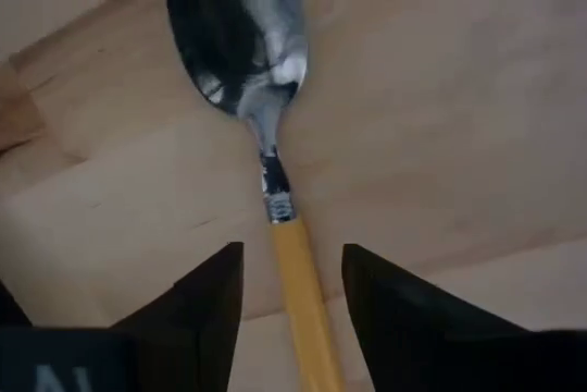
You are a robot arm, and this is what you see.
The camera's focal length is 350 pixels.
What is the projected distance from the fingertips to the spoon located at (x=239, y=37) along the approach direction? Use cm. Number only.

2.8

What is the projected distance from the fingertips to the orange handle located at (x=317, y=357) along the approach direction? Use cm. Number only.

2.4

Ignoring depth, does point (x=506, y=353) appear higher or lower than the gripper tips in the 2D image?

lower

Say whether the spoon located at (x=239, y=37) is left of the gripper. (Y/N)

Y

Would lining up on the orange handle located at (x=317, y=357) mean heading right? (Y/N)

Y

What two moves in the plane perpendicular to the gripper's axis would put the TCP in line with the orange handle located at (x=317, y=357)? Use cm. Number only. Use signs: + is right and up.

(1.3, -6.2)

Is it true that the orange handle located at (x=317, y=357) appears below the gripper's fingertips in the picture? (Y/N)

Y

